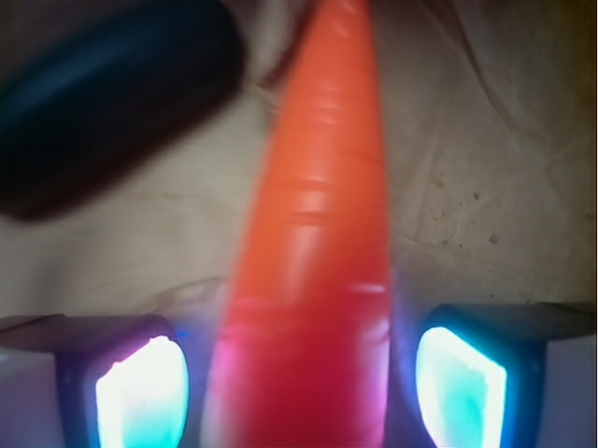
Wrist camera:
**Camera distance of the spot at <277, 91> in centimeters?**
7.1

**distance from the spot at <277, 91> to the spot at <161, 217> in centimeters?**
4.0

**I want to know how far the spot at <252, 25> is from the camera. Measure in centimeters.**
7.0

